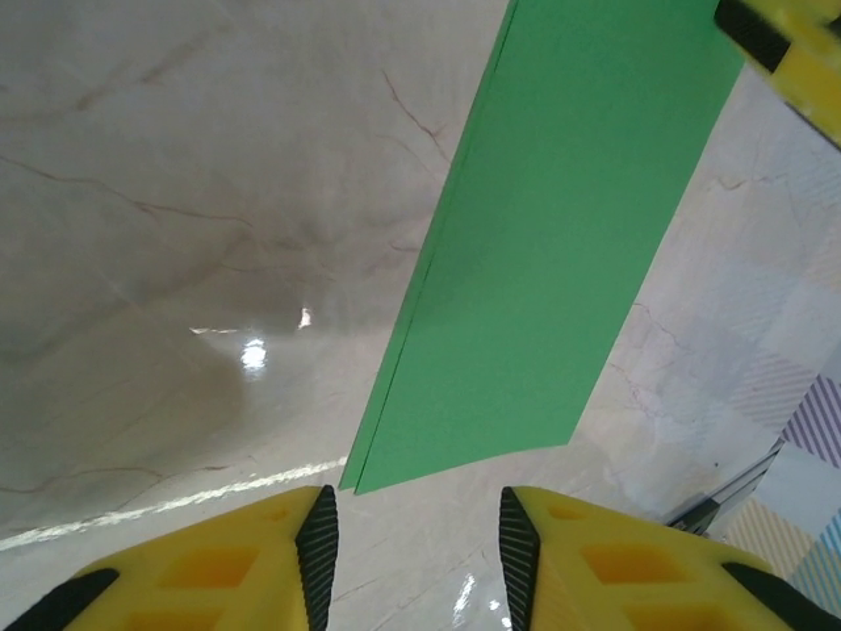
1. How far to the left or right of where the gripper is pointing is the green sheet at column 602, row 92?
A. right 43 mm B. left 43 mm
A
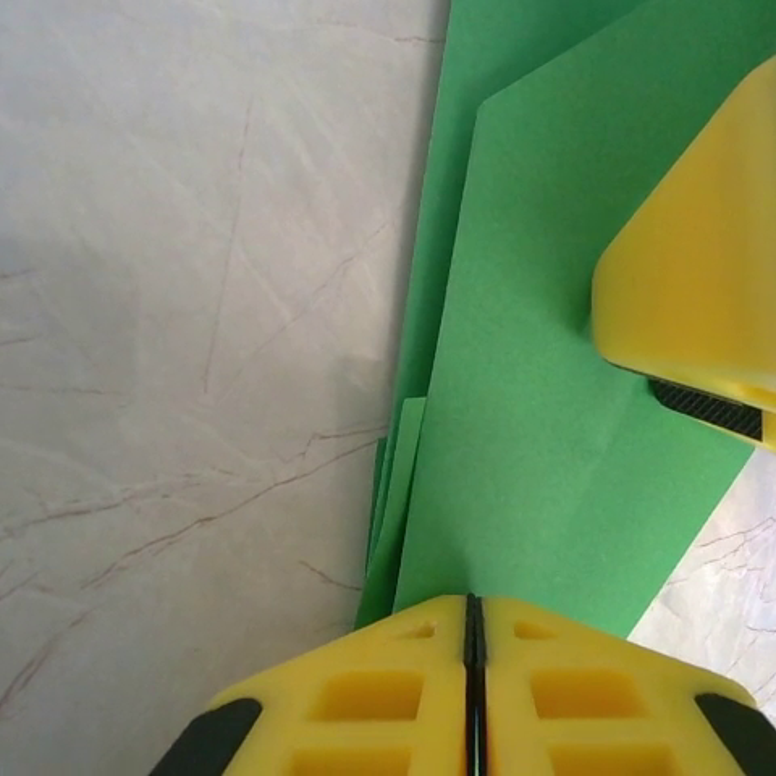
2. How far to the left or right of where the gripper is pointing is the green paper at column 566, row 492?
Right 16 mm.
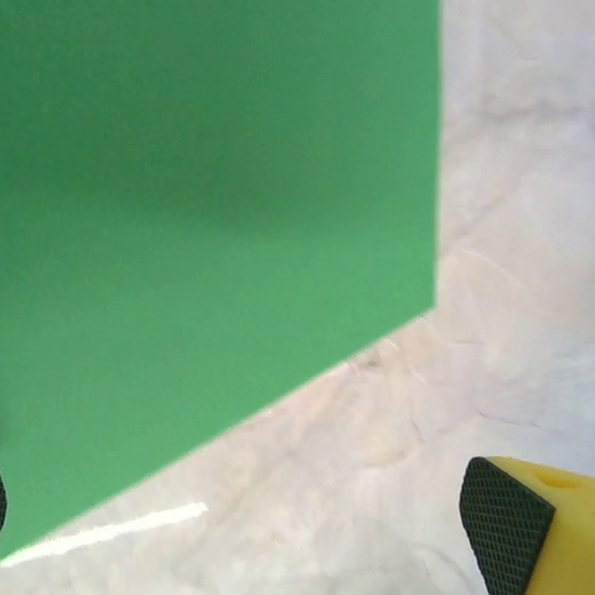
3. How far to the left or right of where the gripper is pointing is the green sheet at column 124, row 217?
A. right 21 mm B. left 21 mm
B
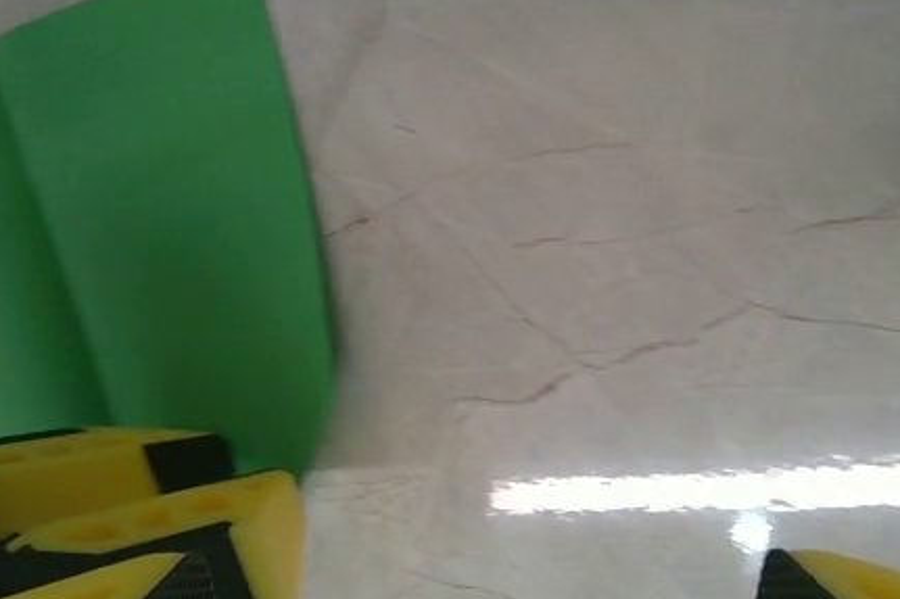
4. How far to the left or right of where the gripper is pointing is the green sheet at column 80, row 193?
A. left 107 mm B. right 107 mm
A
